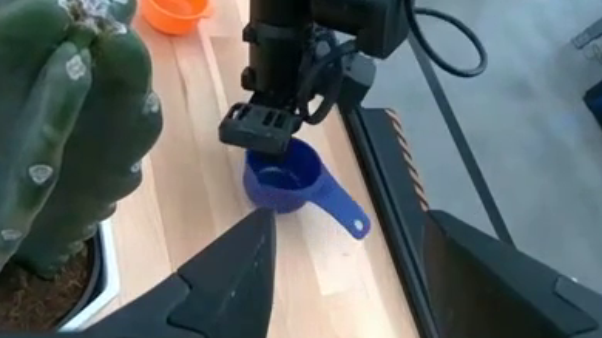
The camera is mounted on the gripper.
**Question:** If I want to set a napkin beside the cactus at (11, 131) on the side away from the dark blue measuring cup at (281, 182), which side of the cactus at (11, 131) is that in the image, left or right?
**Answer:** Left.

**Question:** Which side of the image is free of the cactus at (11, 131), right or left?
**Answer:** Right.

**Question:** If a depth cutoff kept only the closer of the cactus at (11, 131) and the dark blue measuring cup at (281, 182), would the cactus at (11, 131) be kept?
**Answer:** Yes.

